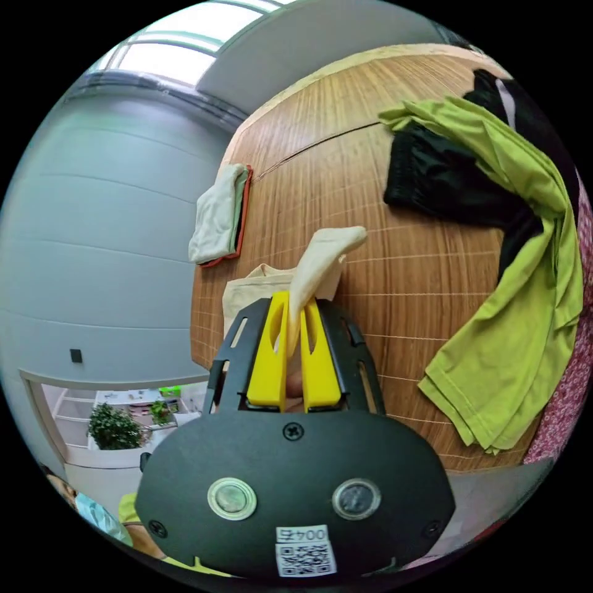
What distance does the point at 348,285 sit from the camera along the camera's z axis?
0.376m

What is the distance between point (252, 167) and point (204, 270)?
0.640m

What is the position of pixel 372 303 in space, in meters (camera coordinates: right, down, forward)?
(0.156, 0.001, 0.337)

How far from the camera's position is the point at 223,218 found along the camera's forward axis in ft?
2.282

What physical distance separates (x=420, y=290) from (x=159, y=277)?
194.0 centimetres

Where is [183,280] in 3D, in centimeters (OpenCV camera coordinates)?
(-117.7, -23.5, 154.3)

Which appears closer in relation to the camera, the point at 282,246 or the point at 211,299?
the point at 282,246

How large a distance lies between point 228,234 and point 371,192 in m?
0.567

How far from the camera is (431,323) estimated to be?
260 millimetres

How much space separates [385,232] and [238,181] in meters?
0.735

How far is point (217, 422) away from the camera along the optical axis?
0.047 metres

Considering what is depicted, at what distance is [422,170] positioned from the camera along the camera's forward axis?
0.801ft

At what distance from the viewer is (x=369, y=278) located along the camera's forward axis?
1.134 ft

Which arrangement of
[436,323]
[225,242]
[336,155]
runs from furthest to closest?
1. [225,242]
2. [336,155]
3. [436,323]

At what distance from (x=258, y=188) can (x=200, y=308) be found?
2.295ft

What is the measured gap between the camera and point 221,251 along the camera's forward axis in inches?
26.37

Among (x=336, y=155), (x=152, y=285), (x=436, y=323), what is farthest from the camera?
(x=152, y=285)

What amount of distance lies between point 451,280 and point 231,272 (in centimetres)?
74.9

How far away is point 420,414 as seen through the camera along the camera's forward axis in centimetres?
23.9

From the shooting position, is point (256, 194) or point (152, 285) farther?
point (152, 285)

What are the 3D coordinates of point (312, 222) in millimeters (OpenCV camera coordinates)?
(44, -231, 461)

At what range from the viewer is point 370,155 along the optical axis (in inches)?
13.73

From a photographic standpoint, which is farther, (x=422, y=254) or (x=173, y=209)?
(x=173, y=209)
